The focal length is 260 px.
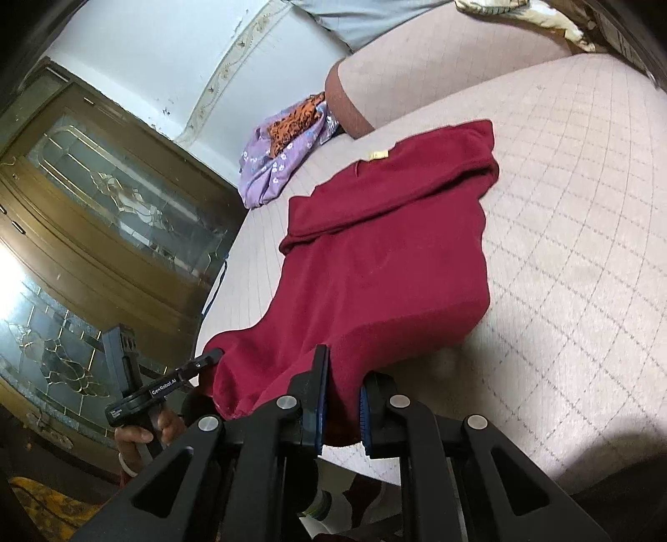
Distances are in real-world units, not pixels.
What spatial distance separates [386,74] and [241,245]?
668 millimetres

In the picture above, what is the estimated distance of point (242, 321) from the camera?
48.1 centimetres

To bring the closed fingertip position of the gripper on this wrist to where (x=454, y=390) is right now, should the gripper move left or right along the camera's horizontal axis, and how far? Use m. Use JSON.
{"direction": "right", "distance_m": 0.088}

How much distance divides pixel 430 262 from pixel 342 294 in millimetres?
106

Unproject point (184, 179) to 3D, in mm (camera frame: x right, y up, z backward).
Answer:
(-793, 547, -1072)

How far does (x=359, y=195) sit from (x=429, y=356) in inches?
10.64

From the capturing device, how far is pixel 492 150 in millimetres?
263

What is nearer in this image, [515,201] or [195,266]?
[515,201]

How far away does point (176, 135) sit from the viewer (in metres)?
1.01

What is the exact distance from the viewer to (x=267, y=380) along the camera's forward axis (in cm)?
26.6

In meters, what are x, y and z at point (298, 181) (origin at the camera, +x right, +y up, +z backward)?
(-0.115, 0.301, -0.695)

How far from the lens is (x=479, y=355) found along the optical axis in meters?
0.17

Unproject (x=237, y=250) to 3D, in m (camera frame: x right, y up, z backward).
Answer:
(-0.333, 0.116, -0.798)

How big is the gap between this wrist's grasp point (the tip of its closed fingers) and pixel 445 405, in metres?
0.11

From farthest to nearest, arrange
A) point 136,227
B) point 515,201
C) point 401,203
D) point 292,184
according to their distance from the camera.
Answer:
point 136,227
point 292,184
point 401,203
point 515,201

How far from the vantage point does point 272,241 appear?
598 mm

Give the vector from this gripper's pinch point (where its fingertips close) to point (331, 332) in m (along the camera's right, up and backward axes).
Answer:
(-0.009, -0.014, -0.150)

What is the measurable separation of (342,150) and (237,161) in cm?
85.5

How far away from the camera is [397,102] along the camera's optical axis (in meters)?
0.52

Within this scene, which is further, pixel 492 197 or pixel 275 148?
pixel 275 148

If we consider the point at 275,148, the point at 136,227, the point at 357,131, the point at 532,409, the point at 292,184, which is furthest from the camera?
the point at 136,227

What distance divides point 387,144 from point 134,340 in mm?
569

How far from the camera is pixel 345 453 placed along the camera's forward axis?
0.20 metres

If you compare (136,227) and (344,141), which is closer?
(344,141)

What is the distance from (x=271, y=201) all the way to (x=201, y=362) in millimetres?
634

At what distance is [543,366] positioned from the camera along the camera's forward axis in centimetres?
13.2

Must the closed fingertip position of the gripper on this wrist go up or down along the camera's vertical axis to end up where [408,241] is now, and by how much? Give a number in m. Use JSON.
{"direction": "up", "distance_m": 0.086}
